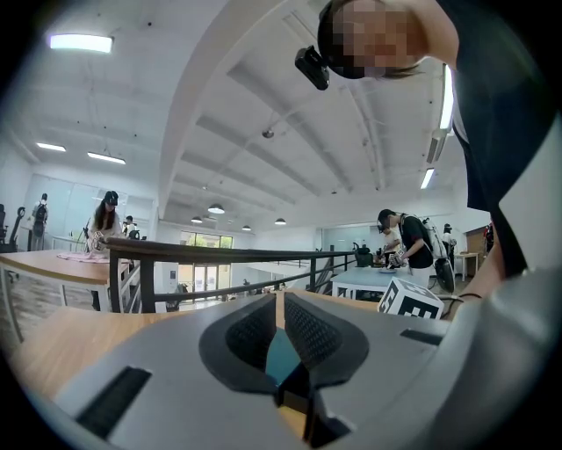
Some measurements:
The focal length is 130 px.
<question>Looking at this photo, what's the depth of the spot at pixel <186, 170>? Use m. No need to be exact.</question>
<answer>4.1</answer>
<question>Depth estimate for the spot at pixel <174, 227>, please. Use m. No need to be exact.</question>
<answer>6.2</answer>
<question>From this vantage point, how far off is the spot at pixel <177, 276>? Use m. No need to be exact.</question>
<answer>6.2</answer>
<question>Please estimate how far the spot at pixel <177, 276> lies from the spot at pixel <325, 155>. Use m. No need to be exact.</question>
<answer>9.1</answer>
